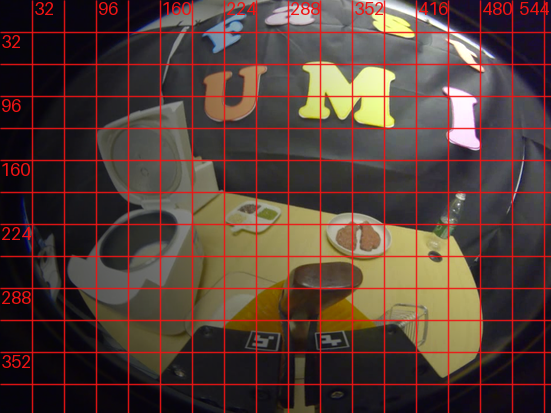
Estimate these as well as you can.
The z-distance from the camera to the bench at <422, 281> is 32 cm.
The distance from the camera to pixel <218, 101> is 67 cm.
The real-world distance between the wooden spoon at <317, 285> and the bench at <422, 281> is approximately 47 cm.
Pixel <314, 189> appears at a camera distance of 72 cm.
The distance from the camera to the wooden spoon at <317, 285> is 6 cm.
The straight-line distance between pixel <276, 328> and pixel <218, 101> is 88 cm.
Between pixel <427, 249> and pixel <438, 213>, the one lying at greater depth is pixel <438, 213>.
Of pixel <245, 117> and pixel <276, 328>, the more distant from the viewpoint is pixel <245, 117>.
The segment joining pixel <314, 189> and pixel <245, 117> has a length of 44 cm.
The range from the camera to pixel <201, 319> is 27 cm.
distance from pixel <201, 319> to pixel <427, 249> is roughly 65 cm
